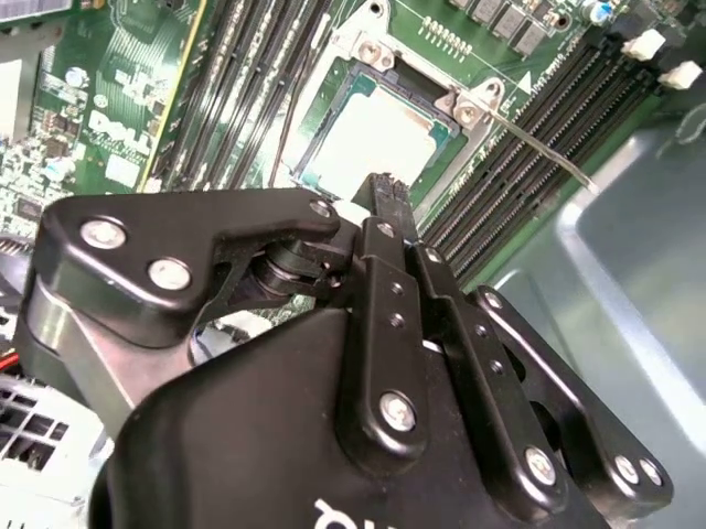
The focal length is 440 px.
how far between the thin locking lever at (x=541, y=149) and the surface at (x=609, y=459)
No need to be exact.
14 centimetres.
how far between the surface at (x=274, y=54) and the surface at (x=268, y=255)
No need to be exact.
10 centimetres.
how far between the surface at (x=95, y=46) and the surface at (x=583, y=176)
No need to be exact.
21 centimetres.
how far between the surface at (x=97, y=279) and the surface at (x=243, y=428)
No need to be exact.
3 centimetres.
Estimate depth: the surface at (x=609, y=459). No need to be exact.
9 centimetres.
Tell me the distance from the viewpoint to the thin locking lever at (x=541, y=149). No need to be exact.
19 centimetres.
